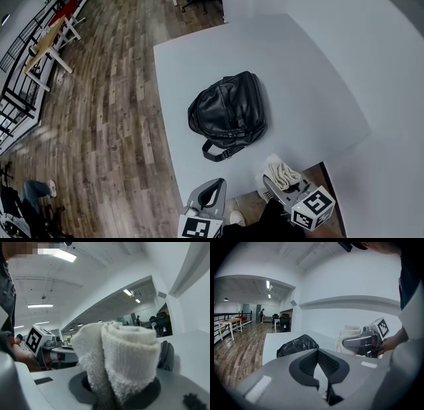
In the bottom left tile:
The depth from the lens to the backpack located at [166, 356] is 191 mm.
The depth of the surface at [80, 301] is 3345 mm.
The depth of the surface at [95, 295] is 2560 mm.
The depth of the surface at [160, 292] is 1104 mm.
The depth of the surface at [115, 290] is 1959 mm.
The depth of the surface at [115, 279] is 1905 mm.
